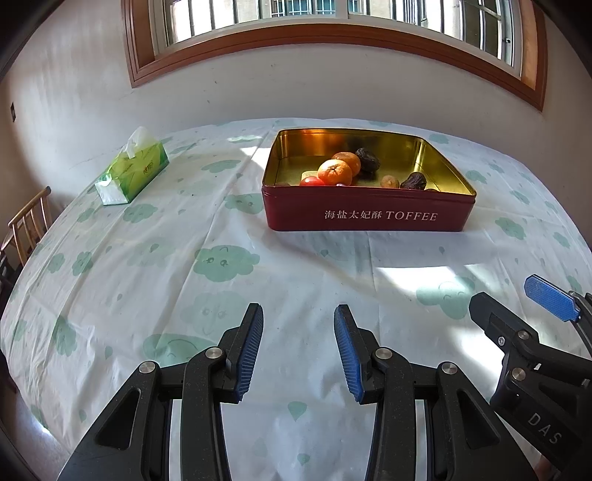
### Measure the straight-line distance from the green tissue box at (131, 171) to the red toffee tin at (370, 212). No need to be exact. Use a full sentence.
As the crow flies, the green tissue box at (131, 171) to the red toffee tin at (370, 212) is 37 cm.

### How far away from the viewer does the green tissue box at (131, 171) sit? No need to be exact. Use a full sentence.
In this image, the depth of the green tissue box at (131, 171) is roughly 29 cm.

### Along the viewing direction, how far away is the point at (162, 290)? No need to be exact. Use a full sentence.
The point at (162, 290) is at a depth of 19 cm.

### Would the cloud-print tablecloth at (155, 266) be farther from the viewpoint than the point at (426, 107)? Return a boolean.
false

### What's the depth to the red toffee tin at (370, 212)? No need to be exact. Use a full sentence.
The red toffee tin at (370, 212) appears at a camera distance of 21 cm.

